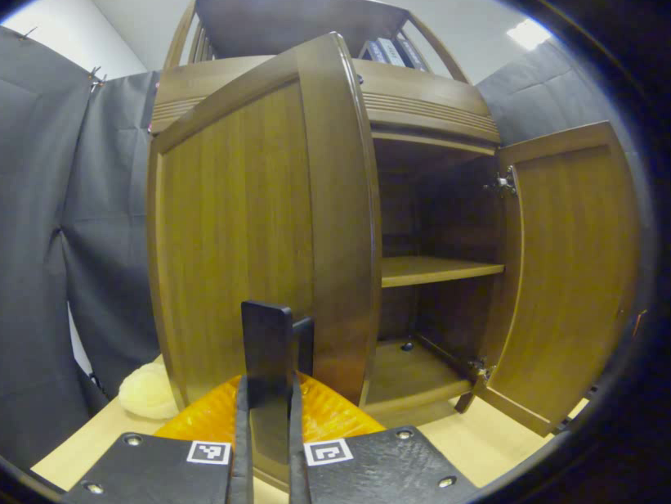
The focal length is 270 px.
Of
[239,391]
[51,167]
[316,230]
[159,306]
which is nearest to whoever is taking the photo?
[239,391]

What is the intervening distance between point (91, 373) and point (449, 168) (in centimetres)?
147.9

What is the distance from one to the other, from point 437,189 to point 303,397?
656 millimetres

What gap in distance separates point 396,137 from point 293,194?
28.8 centimetres

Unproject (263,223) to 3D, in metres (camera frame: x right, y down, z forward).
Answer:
(-0.048, -0.022, 0.170)

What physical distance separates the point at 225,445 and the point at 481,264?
0.496 meters

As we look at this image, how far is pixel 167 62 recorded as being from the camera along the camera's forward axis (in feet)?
0.904

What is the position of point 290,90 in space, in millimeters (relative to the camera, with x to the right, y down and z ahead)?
(-22, -127, 148)

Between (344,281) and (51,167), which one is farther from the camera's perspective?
(51,167)

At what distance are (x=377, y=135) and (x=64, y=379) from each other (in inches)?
46.20

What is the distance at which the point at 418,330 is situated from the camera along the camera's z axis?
0.764m

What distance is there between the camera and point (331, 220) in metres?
0.142

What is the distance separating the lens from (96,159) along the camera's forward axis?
624 millimetres

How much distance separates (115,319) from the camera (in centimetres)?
67.7

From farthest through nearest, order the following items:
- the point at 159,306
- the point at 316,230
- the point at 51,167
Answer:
the point at 51,167
the point at 159,306
the point at 316,230

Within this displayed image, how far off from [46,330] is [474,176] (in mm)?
1284

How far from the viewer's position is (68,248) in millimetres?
568

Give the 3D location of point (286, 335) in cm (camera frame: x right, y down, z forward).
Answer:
(-2.1, 4.3, 11.3)

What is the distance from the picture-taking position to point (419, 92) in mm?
365

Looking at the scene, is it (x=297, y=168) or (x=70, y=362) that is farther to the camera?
(x=70, y=362)

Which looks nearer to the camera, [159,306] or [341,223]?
[341,223]

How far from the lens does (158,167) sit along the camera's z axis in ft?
0.892

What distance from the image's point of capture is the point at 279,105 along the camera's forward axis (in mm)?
155
